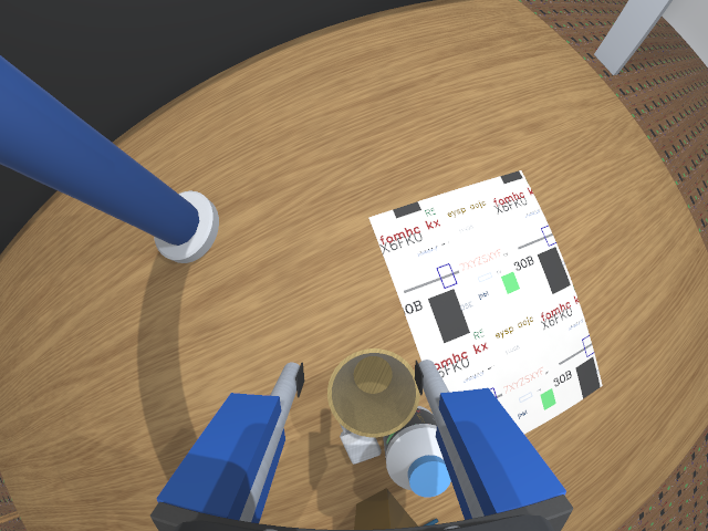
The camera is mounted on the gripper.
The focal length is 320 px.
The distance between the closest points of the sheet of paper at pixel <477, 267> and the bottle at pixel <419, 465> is 0.6 cm.
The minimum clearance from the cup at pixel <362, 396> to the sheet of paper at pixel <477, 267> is 2.9 cm.
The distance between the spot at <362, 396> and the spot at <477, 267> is 18.5 cm.
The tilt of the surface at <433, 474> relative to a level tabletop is 0°.
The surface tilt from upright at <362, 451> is 90°.
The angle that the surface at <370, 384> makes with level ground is 0°.
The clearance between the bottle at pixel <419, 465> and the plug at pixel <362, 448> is 0.7 cm.
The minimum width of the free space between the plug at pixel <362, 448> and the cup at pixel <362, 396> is 1.6 cm.
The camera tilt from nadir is 13°.
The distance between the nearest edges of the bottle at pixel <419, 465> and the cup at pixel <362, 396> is 1.5 cm.
